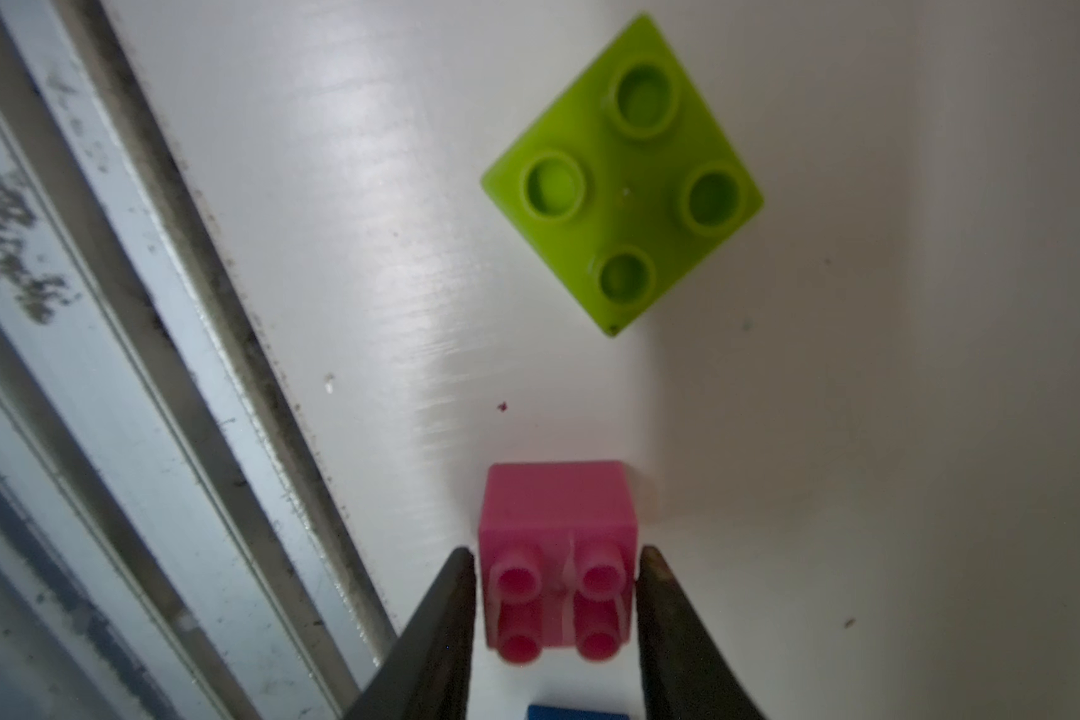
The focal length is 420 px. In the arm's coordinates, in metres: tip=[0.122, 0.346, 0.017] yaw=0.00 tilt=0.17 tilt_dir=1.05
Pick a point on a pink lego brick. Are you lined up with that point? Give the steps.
Pink lego brick: at (558, 517)
Spot straight below the gripper: (553, 578)
Offset right in the image ≈ 0.000 m
Offset up in the image ≈ 0.019 m
Image right, in the arm's axes = (cos(yaw), sin(yaw)) = (cos(0.00), sin(0.00)) = (1.000, 0.000)
Image up, in the arm's axes = (-sin(yaw), cos(yaw)) = (0.000, 1.000)
Move = offset right × image right + offset up × image up = 0.000 × (1.000, 0.000) + 0.019 × (0.000, 1.000) = (0.000, 0.019) m
Target = tip + move = (0.122, 0.346) + (0.000, 0.019) = (0.122, 0.365) m
Distance to move = √(0.000² + 0.019²) = 0.019 m
Lined up (within 0.02 m)? 0.019 < 0.02, so yes
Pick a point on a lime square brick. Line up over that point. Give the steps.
Lime square brick: at (621, 184)
Spot straight below the gripper: (553, 578)
Offset right in the image ≈ 0.010 m
Offset up in the image ≈ 0.079 m
Image right, in the arm's axes = (cos(yaw), sin(yaw)) = (cos(0.00), sin(0.00)) = (1.000, 0.000)
Image up, in the arm's axes = (-sin(yaw), cos(yaw)) = (0.000, 1.000)
Move = offset right × image right + offset up × image up = 0.010 × (1.000, 0.000) + 0.079 × (0.000, 1.000) = (0.010, 0.079) m
Target = tip + move = (0.122, 0.346) + (0.010, 0.079) = (0.132, 0.425) m
Distance to move = √(0.010² + 0.079²) = 0.080 m
Lined up to begin with (within 0.02 m)? 0.080 ≥ 0.02, so no
